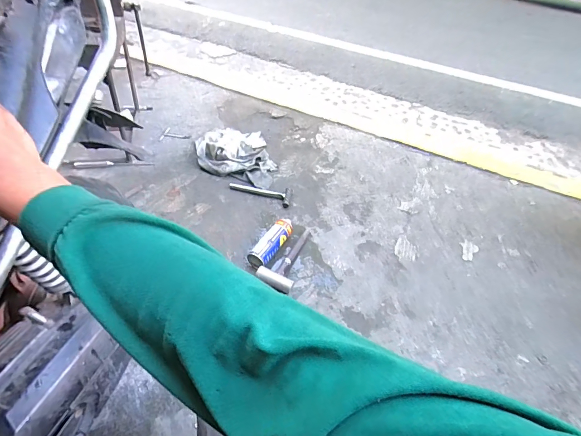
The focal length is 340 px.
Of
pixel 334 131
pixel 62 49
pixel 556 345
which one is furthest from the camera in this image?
pixel 334 131

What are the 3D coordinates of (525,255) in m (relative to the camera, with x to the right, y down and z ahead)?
(0.860, 0.138, 1.250)

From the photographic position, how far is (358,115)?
6.725ft

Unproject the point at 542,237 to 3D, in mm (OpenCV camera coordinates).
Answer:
(980, 75, 1328)

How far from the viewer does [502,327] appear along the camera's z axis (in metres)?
1.047

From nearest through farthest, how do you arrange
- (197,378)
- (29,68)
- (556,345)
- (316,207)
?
(197,378), (29,68), (556,345), (316,207)

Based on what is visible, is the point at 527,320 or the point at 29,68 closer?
the point at 29,68

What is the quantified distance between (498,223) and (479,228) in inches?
3.61

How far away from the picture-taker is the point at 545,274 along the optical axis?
120.6cm

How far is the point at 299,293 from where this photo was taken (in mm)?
1081

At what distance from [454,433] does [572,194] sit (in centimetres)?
183.8

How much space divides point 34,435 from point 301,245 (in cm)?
83.7

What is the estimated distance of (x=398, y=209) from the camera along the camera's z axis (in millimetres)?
1388

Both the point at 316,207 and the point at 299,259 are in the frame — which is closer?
the point at 299,259

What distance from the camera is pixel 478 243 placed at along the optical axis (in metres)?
1.277

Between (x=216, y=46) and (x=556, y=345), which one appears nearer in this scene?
(x=556, y=345)

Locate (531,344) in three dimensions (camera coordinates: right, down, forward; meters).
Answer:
(0.708, 0.372, 1.006)

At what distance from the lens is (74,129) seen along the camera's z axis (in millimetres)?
464

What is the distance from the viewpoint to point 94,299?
240 mm

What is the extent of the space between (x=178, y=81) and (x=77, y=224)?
6.775ft

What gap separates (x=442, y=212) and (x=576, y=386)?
0.690 meters

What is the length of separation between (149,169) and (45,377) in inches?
41.77

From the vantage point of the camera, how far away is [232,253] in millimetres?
1156
